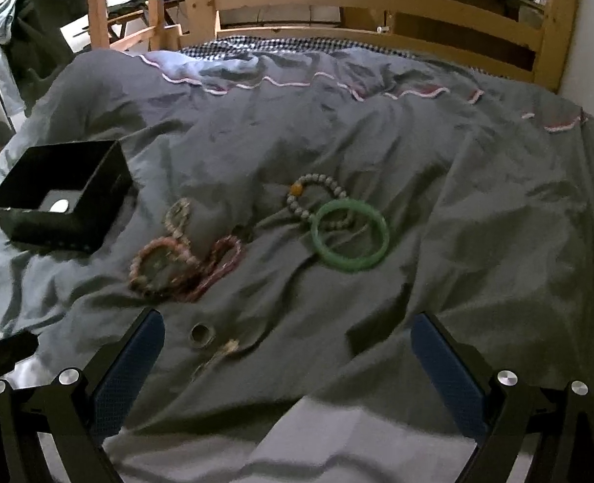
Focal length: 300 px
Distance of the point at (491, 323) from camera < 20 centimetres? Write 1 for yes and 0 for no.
1
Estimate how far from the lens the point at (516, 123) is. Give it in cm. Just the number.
31.0
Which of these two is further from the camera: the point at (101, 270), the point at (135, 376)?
point at (101, 270)
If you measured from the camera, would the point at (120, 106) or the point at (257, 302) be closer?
point at (257, 302)
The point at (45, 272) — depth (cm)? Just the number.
23.9
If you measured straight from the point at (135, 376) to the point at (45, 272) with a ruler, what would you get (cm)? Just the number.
26.7
